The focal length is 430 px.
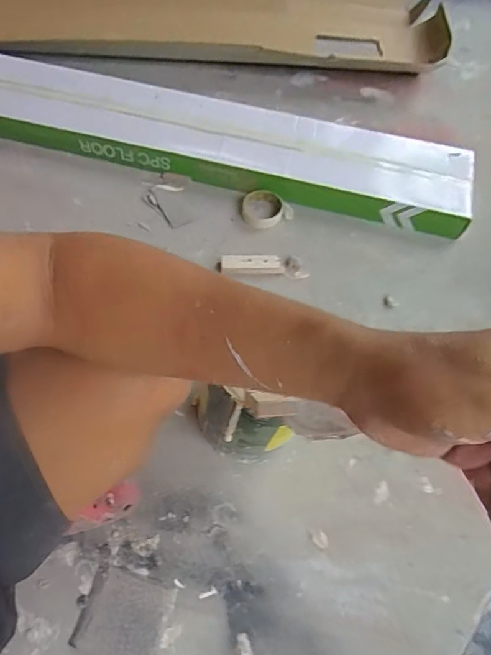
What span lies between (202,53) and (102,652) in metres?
1.324

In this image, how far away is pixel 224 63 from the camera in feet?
4.076

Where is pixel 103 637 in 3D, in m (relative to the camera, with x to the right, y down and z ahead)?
(-0.193, 0.430, 0.507)

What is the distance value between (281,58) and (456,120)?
48.0 centimetres

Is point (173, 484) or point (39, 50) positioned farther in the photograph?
point (39, 50)

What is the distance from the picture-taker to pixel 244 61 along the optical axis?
48.98 inches

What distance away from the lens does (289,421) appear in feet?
1.522

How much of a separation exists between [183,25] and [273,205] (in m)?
0.842

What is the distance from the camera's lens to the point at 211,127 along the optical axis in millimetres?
1015

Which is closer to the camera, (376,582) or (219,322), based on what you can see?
(219,322)

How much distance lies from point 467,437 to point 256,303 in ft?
0.389

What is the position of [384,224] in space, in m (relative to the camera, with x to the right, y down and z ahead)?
(0.283, -0.201, 1.016)

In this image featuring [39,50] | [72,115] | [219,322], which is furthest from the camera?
[39,50]

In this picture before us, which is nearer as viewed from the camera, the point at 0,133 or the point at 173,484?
the point at 173,484

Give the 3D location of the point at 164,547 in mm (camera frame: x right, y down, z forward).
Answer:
(-120, 332, 584)

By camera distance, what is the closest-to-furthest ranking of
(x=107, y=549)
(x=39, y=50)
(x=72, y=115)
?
(x=107, y=549)
(x=72, y=115)
(x=39, y=50)

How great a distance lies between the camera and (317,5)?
4.930 feet

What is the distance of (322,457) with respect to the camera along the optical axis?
27.71 inches

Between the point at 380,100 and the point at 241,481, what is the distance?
108.6 cm

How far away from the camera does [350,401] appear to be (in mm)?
232

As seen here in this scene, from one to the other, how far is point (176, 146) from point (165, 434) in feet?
2.138

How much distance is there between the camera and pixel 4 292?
0.238 meters

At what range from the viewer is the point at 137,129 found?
98.2 cm
